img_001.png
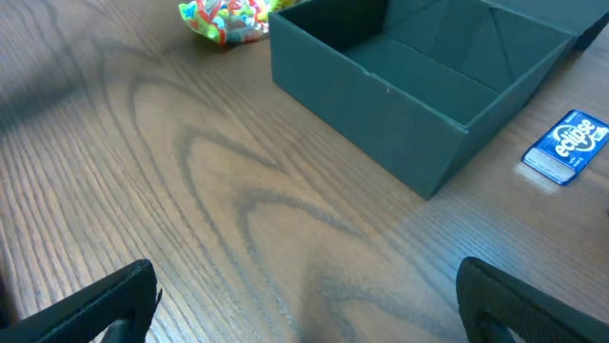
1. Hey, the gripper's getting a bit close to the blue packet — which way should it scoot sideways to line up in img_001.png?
right
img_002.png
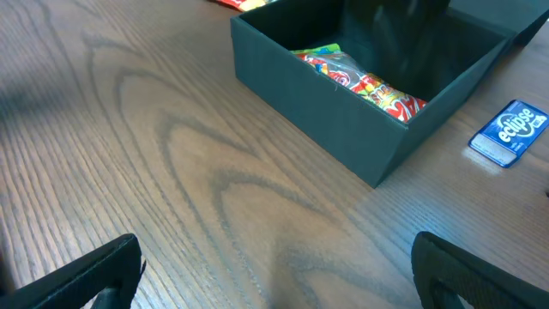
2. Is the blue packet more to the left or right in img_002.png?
right
